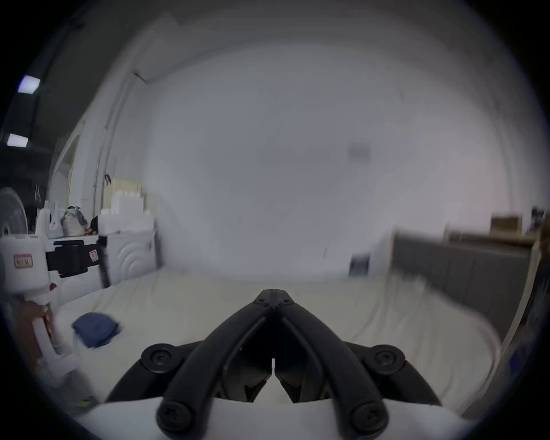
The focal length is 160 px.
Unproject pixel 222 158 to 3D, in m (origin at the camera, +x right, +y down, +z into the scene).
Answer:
(-0.477, -0.555, 1.346)

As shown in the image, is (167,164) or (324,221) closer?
(324,221)

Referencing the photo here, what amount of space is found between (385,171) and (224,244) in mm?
1576

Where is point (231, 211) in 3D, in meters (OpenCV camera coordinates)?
(-0.371, -0.076, 1.342)

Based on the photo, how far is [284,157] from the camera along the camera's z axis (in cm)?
129.0

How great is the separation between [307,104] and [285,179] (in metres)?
0.77

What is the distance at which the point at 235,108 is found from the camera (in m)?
1.32

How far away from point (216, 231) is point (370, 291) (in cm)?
125.8

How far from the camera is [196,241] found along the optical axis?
1.38 metres

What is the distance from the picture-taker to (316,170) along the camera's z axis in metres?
1.27

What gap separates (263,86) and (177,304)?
193.5cm

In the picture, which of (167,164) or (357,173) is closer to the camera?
(357,173)

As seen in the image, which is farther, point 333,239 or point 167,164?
point 167,164

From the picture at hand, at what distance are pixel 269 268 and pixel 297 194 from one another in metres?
0.65

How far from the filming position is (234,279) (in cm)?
113.3

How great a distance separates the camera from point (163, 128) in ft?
4.68

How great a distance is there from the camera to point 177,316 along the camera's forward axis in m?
0.57

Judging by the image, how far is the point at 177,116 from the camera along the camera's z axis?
4.582ft

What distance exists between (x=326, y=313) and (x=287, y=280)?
0.54 m

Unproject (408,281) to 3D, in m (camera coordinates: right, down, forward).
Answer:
(0.868, 0.401, 0.777)

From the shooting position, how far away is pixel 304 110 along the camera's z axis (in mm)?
1253
